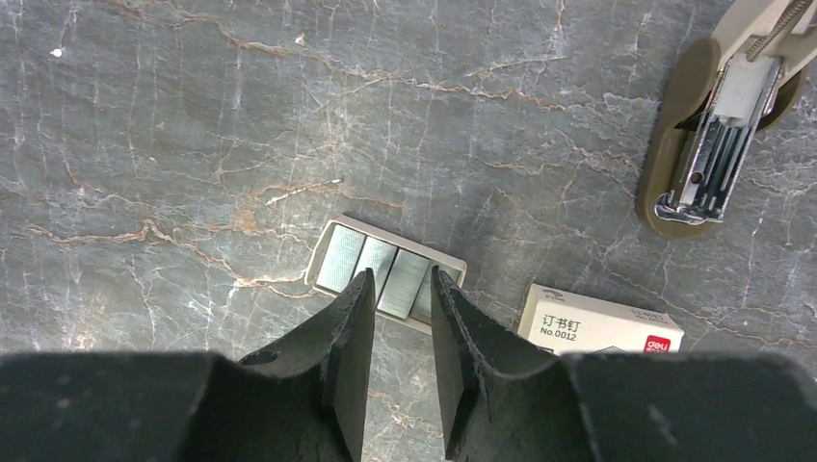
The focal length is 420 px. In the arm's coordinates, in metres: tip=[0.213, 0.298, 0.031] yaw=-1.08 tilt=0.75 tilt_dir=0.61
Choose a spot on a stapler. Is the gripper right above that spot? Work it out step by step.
Stapler: at (739, 72)
Going straight down, the gripper lands at: (405, 271)
Offset right in the image ≈ 0.104 m
Offset up in the image ≈ 0.068 m
Image right, in the arm's axes = (cos(yaw), sin(yaw)) = (cos(-1.08), sin(-1.08)) = (0.471, -0.882)
Image up, in the arm's axes = (-sin(yaw), cos(yaw)) = (0.882, 0.471)
Move = offset right × image right + offset up × image up = 0.104 × (0.471, -0.882) + 0.068 × (0.882, 0.471) = (0.109, -0.060) m
Target = tip + move = (0.213, 0.298) + (0.109, -0.060) = (0.322, 0.238) m
Length of the move = √(0.109² + (-0.060)²) = 0.124 m
Lined up (within 0.02 m)? 0.124 ≥ 0.02, so no
